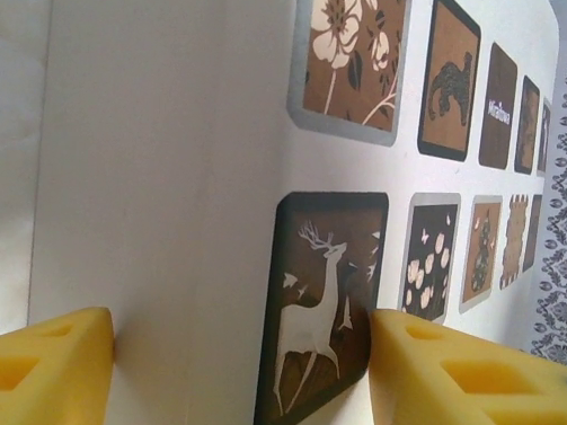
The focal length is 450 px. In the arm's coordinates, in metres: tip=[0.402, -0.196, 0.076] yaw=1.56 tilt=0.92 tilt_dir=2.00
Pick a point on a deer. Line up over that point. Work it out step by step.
Deer: at (304, 326)
Going straight down, the gripper lands at: (237, 333)
Gap right in the image ≈ -0.009 m (measured parallel to the ground, though from here the point appears right of the landing spot)
Gap up in the image ≈ 0.012 m
Image right, in the arm's axes = (cos(yaw), sin(yaw)) = (cos(1.56), sin(1.56)) = (0.011, 1.000)
Image up, in the arm's axes = (-sin(yaw), cos(yaw)) = (-1.000, 0.011)
Move = gap right · image right + gap up · image up = -0.009 · (0.011, 1.000) + 0.012 · (-1.000, 0.011) = (-0.012, -0.009) m
Target = tip + move = (0.402, -0.196) + (-0.012, -0.009) = (0.390, -0.205) m
Length of the move = √((-0.012)² + (-0.009)²) = 0.015 m
Lined up to begin with (within 0.02 m)? 0.015 < 0.02, so yes
